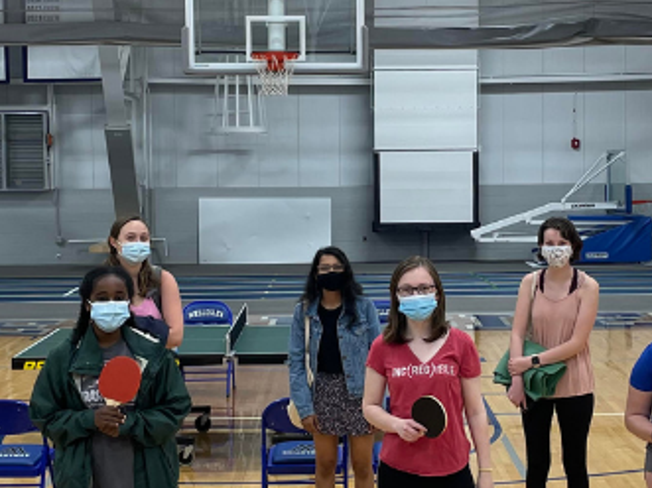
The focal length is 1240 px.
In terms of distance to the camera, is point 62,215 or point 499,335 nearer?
point 499,335

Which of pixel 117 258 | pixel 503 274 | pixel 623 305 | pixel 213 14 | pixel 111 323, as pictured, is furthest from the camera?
pixel 503 274

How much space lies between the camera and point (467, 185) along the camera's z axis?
2193cm

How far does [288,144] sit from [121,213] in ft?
11.0

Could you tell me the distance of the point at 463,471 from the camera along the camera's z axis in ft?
14.3

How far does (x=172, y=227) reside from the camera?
23118 mm

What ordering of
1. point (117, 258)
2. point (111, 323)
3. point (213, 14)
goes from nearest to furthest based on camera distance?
point (111, 323) < point (117, 258) < point (213, 14)

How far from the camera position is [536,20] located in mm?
16925

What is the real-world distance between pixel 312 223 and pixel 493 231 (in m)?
3.31

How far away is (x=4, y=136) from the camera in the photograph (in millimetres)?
22549

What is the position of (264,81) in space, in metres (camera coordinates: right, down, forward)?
(-0.75, -2.02, 15.51)

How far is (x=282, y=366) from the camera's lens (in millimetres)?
11980

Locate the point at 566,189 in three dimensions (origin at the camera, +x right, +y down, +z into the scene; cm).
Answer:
(446, -100, 2290)

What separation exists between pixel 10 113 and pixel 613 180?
11014mm

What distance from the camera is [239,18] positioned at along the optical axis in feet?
44.4

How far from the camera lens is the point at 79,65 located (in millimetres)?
22008

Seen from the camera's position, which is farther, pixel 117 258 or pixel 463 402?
pixel 117 258

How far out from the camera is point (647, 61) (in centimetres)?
2266

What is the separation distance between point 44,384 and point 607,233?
19170 millimetres

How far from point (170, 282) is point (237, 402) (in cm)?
440

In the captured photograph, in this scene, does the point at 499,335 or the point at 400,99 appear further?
the point at 400,99

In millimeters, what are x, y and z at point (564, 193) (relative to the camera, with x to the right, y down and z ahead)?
(4414, -929, 22874)

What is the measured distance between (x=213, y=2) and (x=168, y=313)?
7.93 metres
